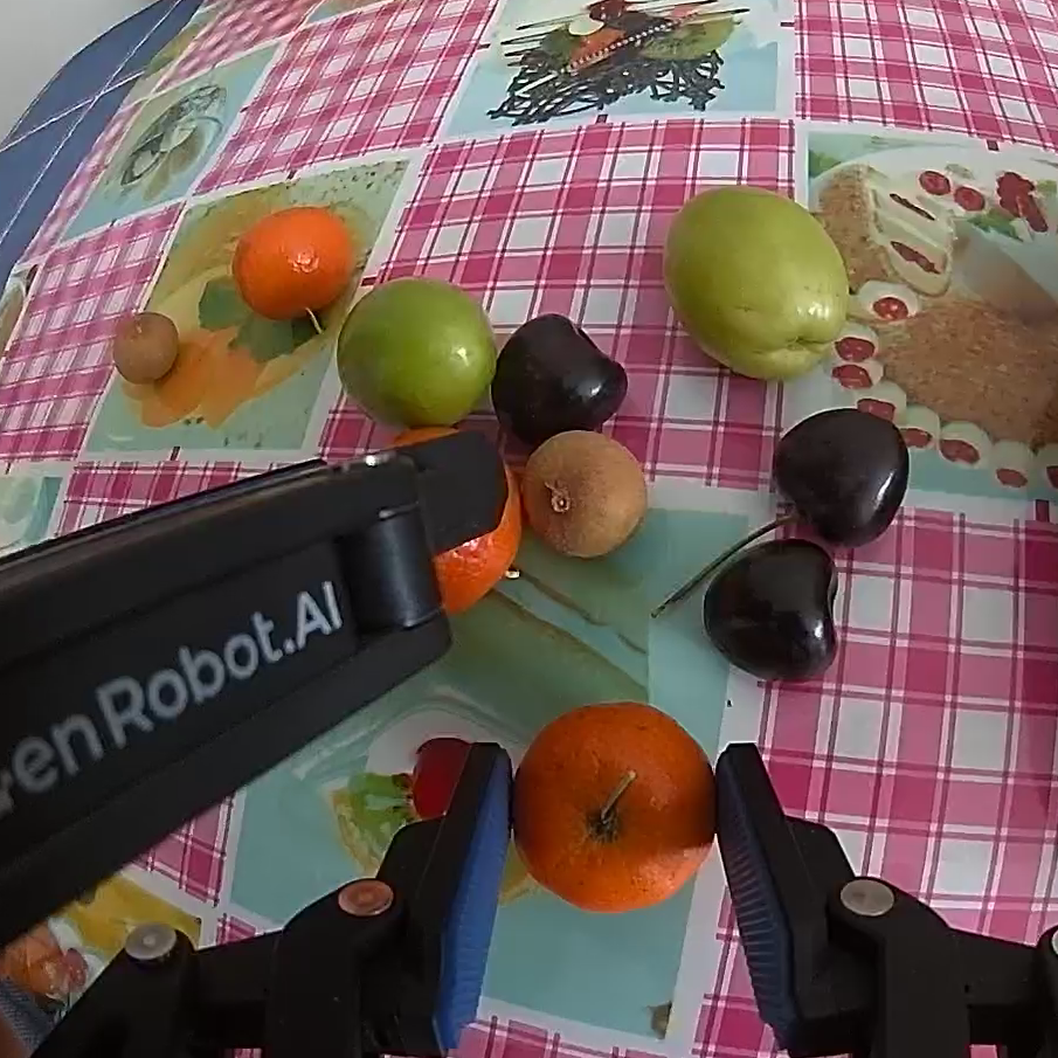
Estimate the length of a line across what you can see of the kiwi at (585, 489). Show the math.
Actual size ≈ 2.6 cm
Opposite edges: (585, 430), (585, 557)
Size in pixels = 557 - 430 = 127 px
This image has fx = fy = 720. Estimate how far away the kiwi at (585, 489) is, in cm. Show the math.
Depth = focal length · actual size / size in pixels = 720 · 2.6 / 127 = 14.7 cm
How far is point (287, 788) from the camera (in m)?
0.158
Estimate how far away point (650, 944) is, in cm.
13.2
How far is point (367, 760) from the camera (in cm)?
15.6
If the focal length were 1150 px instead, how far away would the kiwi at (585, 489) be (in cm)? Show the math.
Depth = focal length · actual size / size in pixels = 1150 · 2.6 / 127 = 23.5 cm
